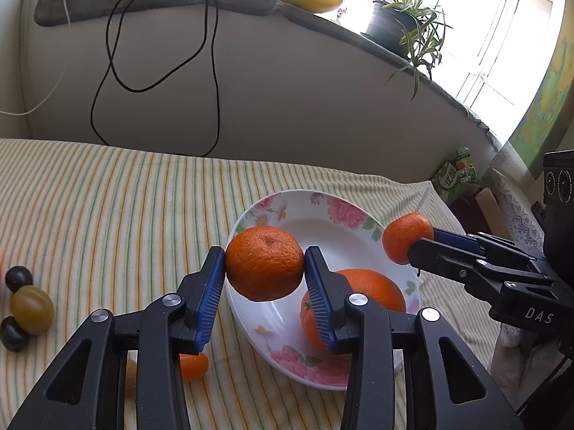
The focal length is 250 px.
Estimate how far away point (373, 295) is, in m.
0.128
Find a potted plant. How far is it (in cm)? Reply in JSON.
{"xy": [411, 19], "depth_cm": 33.3}
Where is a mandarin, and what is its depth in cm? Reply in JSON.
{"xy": [265, 268], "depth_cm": 10.3}
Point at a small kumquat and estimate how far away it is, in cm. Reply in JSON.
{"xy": [192, 367], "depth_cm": 11.1}
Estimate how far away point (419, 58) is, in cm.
32.8
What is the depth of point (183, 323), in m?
0.070
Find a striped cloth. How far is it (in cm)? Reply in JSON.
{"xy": [109, 204], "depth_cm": 18.7}
